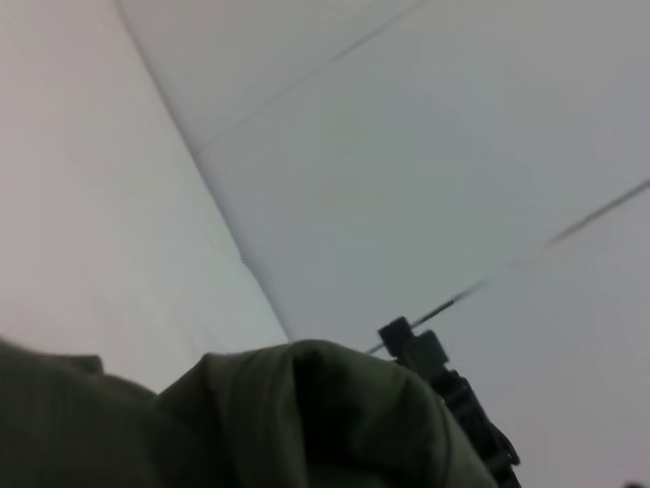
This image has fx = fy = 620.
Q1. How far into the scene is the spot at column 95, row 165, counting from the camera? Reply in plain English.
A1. Its depth is about 48.7 centimeters.

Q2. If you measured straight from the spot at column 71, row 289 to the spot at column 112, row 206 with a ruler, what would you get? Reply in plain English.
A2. Estimated: 13.9 centimeters.

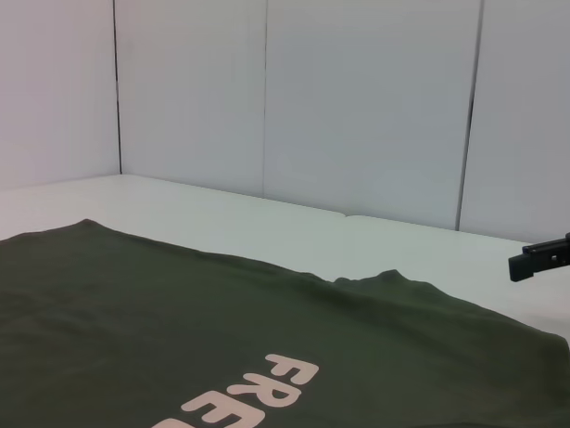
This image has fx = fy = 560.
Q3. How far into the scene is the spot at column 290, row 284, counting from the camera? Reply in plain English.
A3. Its depth is about 60.1 centimeters.

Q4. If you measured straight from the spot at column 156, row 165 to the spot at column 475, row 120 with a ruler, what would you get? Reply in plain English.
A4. Estimated: 66.1 centimeters.

